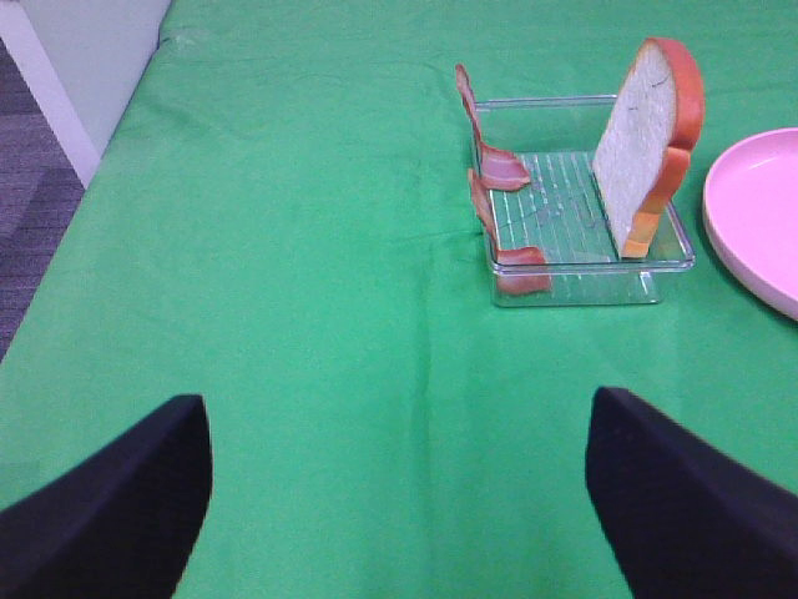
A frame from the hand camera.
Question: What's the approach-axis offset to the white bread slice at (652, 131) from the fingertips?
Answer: 31.7 centimetres

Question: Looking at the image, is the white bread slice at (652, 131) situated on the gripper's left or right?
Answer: right

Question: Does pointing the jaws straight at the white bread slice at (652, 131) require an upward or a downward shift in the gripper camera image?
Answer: up

